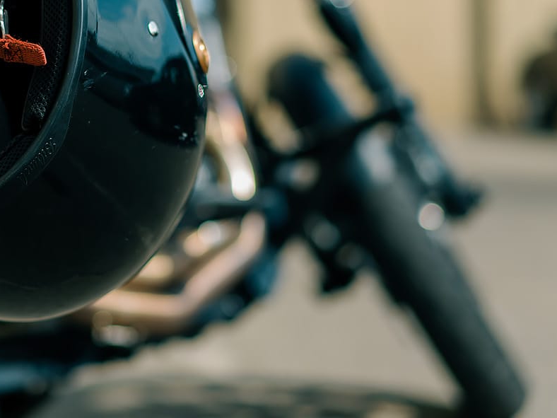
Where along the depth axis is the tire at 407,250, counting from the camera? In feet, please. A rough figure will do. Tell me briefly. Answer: The tire at 407,250 sits 6 feet from the camera.
